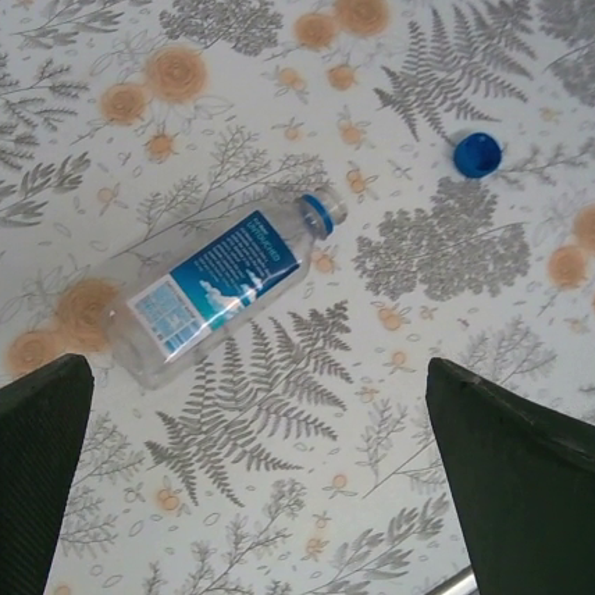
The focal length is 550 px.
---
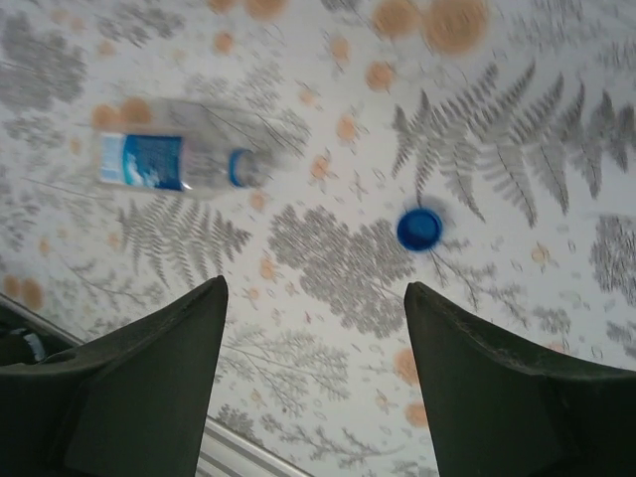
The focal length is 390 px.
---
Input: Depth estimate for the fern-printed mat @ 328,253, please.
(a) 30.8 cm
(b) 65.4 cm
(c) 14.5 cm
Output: a
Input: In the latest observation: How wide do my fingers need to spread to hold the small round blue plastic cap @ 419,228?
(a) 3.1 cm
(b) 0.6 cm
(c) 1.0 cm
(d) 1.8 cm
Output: a
